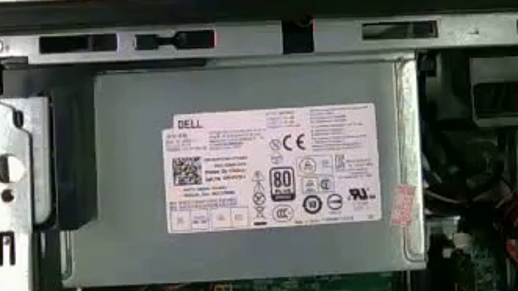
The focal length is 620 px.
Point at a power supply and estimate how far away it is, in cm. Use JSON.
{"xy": [241, 179], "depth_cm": 22.2}
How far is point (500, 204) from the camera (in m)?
0.335
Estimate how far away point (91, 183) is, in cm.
21.9
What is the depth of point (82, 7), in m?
0.213
